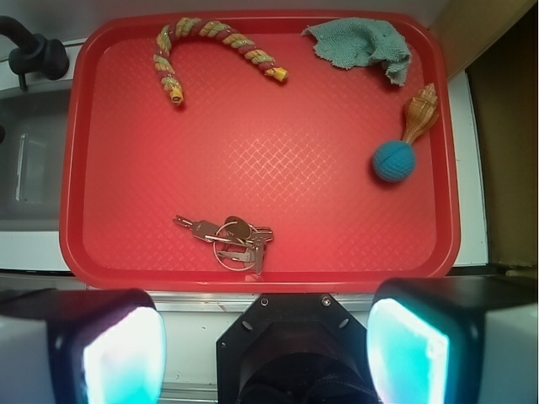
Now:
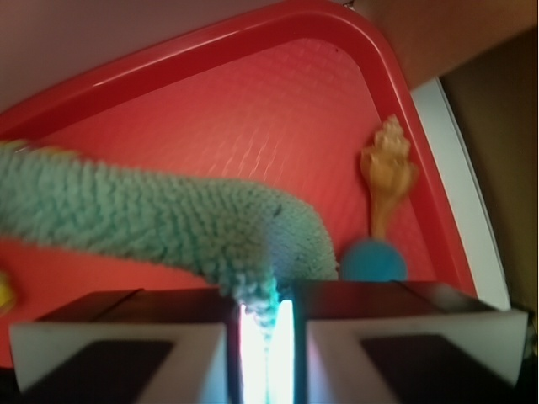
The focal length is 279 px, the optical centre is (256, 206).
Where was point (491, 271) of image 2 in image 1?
[477, 219]
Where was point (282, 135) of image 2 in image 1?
[364, 76]
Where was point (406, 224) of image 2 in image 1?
[423, 155]
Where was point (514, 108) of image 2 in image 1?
[506, 97]
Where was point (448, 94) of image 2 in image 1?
[473, 93]
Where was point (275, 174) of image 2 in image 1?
[352, 95]
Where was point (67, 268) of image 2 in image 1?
[216, 99]
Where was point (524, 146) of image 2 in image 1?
[510, 121]
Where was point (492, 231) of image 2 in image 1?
[484, 191]
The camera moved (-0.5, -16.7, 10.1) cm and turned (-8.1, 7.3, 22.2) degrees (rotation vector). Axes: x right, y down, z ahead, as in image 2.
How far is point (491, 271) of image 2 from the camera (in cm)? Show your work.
Match in image 1: (477, 219)
Lens distortion: too large to triangulate
Depth ≈ 21.3 cm
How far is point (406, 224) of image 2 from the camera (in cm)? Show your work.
Match in image 1: (423, 155)
Lens distortion: too large to triangulate
Depth ≈ 19.7 cm
